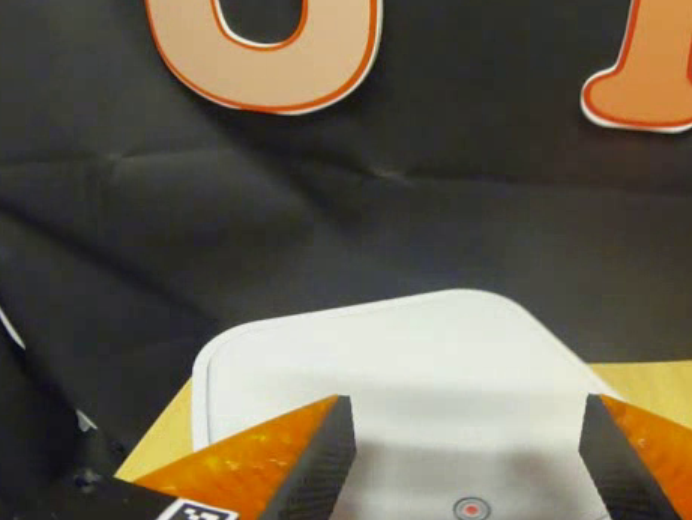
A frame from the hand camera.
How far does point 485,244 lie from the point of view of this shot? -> 47.2 cm.
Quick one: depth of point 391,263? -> 52.7 cm.
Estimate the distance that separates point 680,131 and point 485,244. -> 23.1 cm.
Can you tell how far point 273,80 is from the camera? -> 41.1 cm.
